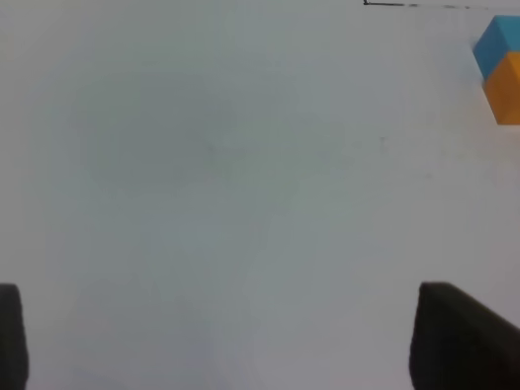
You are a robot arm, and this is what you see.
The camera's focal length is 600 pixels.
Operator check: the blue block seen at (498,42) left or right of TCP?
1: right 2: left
1
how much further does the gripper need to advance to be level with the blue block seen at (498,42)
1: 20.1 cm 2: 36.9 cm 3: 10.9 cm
2
